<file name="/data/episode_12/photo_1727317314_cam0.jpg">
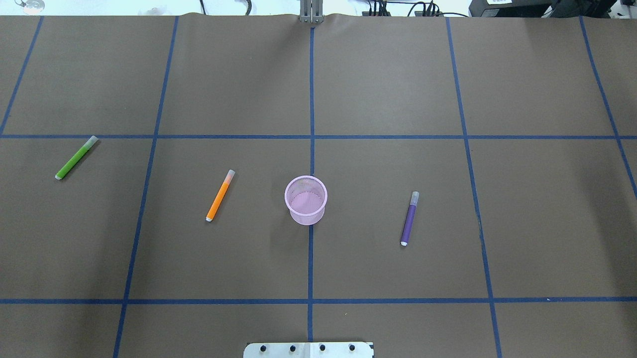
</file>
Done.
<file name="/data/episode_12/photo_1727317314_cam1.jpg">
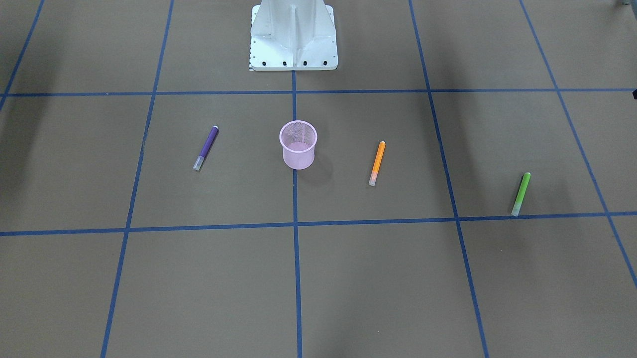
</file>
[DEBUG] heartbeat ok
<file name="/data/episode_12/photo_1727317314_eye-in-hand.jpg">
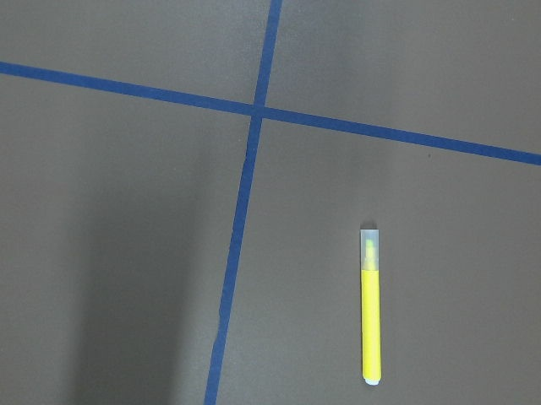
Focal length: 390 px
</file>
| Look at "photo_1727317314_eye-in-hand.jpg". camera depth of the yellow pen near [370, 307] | 34.5 centimeters |
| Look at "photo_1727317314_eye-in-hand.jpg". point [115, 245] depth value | 33.7 centimeters |
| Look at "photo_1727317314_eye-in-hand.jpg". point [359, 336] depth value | 34.9 centimeters |
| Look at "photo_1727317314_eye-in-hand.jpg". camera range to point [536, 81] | 36.7 centimeters |
